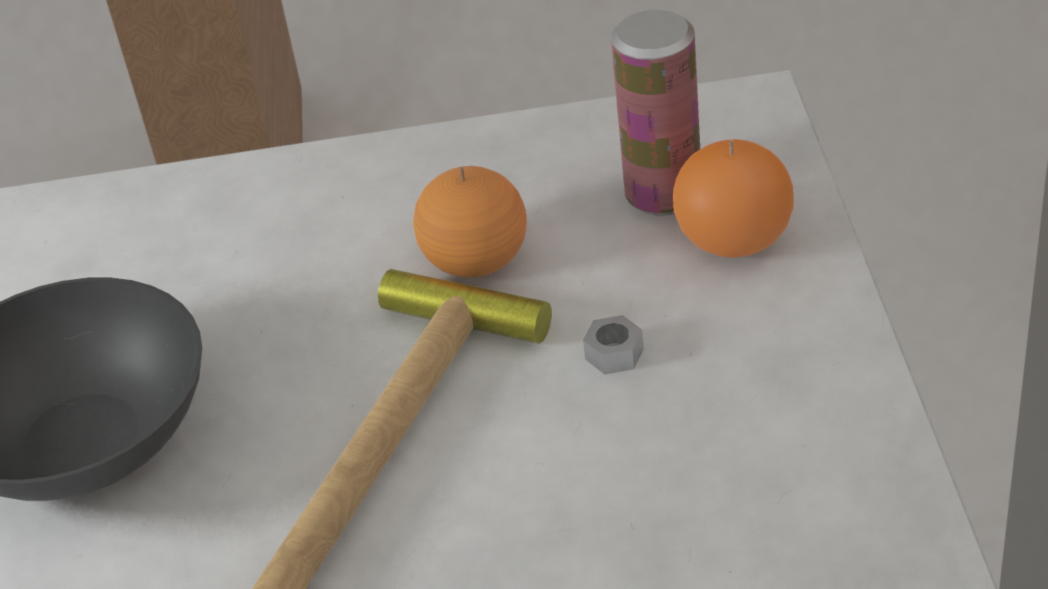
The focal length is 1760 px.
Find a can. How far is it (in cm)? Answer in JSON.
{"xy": [655, 105], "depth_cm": 112.0}
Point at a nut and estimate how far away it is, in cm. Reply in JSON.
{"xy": [613, 334], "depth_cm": 109.2}
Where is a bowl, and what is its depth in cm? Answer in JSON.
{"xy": [90, 384], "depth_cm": 111.2}
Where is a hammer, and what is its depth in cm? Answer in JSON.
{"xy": [398, 406], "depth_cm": 104.1}
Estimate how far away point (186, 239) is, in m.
1.222
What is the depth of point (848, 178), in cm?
262.4
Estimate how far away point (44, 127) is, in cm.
295.5
